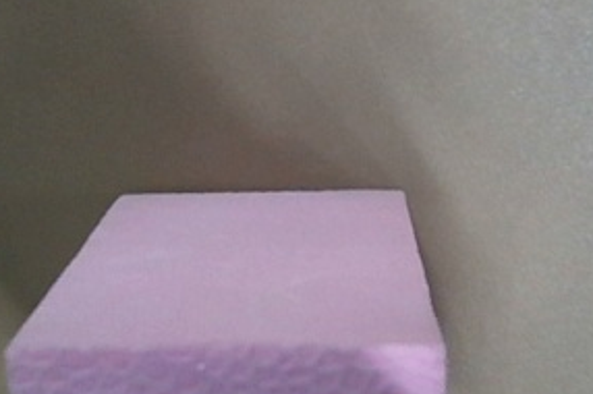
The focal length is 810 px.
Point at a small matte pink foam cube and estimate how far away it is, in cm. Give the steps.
Location: (229, 374)
Edge pixels: (11, 386), (444, 386)
Span in pixels = 444 - 11 = 433 px
Actual span ≈ 5.7 cm
Distance from the camera = focal length * actual span / span in pixels = 810 * 5.7 / 433 = 10.7 cm
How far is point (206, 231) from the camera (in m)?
0.14
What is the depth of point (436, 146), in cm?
15.9
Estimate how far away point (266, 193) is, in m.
0.16
